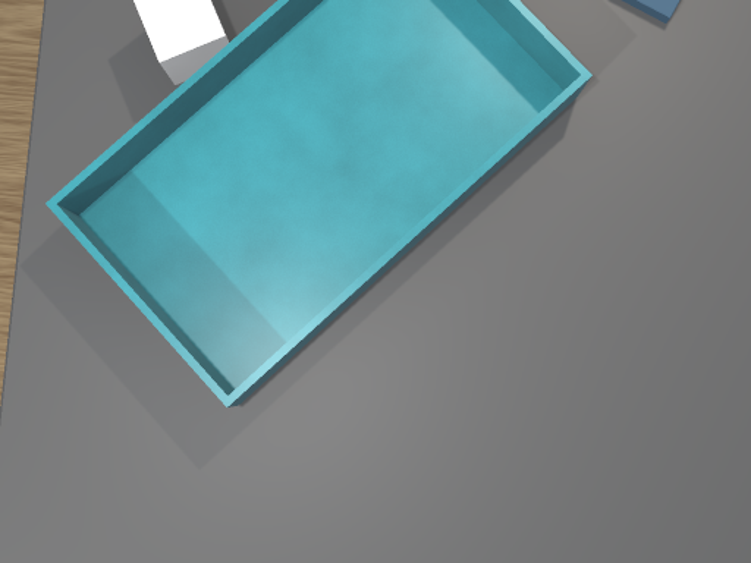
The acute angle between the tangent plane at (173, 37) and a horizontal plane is 0°.
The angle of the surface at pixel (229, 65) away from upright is 0°.
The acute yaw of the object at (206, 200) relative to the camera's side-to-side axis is 42°.
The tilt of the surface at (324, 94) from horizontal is 0°.
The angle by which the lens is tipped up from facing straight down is 6°.
